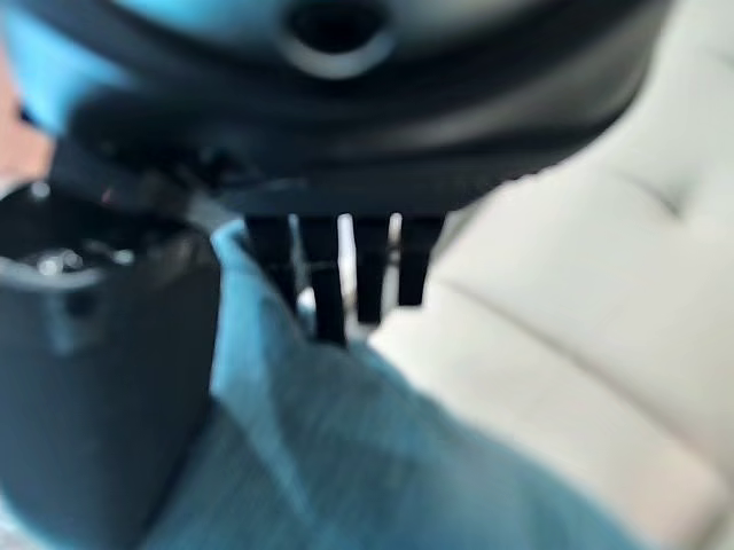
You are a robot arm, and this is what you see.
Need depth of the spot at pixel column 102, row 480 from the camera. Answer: 6.4 cm or so.
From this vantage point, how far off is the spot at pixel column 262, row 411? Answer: 8.4 cm, roughly.
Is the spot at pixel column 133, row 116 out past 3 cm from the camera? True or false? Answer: true
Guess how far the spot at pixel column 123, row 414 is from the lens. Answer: It's about 6.2 cm away.
